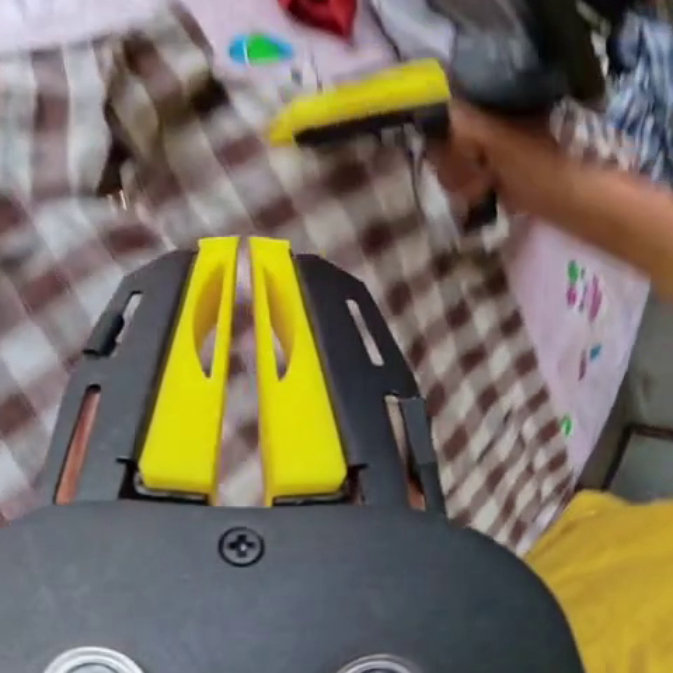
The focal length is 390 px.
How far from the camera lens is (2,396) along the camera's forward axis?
200mm

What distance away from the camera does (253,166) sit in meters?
0.276

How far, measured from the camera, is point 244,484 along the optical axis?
0.953ft

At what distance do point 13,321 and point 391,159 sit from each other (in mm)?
337

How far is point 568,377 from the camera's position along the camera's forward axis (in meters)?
0.563

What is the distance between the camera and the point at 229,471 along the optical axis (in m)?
0.283

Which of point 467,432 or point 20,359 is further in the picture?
point 467,432

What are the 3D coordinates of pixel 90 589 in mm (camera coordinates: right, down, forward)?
(-30, 38, 43)

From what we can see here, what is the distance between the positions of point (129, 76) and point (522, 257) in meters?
0.496

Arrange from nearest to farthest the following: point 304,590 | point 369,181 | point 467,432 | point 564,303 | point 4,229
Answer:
point 304,590 → point 4,229 → point 369,181 → point 467,432 → point 564,303

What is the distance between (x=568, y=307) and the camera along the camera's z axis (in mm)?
564

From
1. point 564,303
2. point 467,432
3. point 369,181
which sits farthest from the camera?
point 564,303

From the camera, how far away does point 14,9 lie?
181mm

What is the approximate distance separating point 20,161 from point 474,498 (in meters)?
0.532

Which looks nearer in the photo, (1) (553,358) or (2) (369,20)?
(2) (369,20)

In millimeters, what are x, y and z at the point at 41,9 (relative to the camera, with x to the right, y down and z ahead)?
(-247, -283, 195)

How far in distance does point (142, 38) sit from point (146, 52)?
1.2 cm

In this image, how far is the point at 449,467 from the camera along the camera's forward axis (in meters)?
0.413

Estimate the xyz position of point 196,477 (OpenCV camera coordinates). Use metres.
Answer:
(-0.023, 0.026, 0.065)

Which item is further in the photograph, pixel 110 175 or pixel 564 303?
pixel 564 303

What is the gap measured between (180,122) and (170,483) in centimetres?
28.6

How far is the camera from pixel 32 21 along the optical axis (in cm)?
19.3

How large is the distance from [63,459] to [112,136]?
25.0 cm
